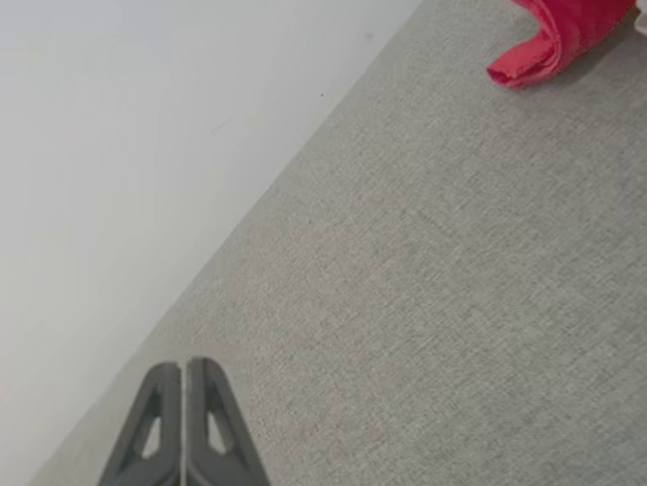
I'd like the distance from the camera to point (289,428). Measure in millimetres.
261
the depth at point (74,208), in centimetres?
60.0
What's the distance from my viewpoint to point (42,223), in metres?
0.594
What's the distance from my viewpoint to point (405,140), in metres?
0.328
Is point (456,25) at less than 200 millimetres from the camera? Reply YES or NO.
NO
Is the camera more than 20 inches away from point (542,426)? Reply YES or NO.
NO
